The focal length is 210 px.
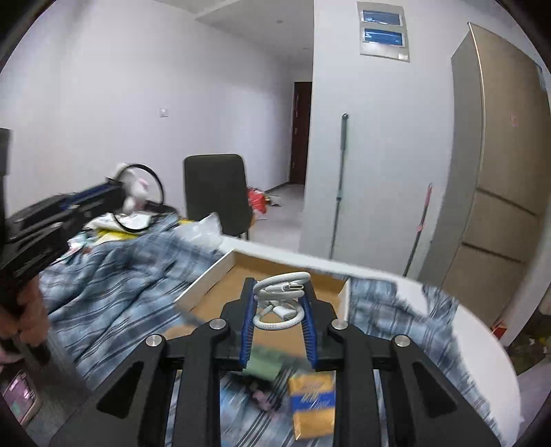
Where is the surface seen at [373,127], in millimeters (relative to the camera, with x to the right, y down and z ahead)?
(598, -622, 1071)

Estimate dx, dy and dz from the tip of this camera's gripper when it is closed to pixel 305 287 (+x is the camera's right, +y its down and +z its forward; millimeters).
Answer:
(16, -5, -20)

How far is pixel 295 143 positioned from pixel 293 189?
0.96 metres

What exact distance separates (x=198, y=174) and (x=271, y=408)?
1.08 m

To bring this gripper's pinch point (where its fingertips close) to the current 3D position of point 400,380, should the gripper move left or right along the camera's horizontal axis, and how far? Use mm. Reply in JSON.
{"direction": "right", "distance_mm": 41}

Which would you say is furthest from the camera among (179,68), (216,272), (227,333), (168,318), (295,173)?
(295,173)

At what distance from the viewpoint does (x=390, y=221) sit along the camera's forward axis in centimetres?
122.0

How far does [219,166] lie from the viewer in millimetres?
1058

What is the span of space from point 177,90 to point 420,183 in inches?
82.61

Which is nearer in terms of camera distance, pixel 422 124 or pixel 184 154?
pixel 422 124

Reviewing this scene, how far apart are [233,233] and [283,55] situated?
3.19 m

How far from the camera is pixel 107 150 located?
1126 millimetres

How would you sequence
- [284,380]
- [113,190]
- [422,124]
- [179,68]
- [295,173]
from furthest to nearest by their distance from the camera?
[295,173], [179,68], [422,124], [284,380], [113,190]

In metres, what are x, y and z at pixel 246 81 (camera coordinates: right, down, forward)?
(-0.372, -1.956, 2.277)

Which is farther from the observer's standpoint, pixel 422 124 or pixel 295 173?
pixel 295 173

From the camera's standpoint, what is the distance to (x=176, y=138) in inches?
66.85

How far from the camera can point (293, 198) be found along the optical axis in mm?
3453

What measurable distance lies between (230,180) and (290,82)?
337.2 centimetres

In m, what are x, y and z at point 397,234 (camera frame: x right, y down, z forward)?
(0.812, 0.032, 1.222)

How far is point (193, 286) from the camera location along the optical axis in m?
0.32

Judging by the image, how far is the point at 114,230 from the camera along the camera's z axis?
45.2cm

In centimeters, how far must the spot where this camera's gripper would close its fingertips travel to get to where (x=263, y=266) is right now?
28.8

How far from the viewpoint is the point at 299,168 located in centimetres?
406.8

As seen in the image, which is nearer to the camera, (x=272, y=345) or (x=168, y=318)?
(x=272, y=345)

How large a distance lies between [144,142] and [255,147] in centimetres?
177.8

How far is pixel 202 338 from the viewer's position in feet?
0.22

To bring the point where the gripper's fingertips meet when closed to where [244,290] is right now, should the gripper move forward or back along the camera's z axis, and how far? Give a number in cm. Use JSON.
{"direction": "back", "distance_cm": 2.3}
